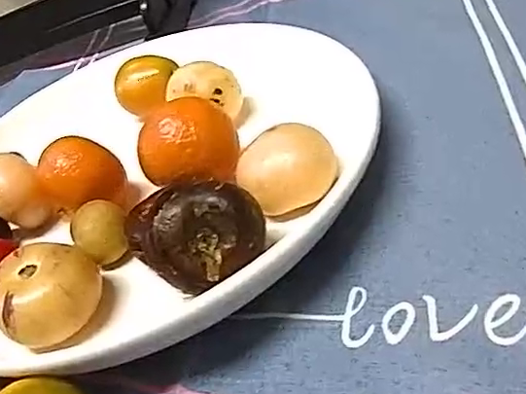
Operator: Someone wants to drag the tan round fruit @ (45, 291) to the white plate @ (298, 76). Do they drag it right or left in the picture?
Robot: right
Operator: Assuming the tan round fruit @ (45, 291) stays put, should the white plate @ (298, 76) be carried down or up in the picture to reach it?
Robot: down
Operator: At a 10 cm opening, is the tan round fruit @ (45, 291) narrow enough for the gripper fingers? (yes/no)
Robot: yes
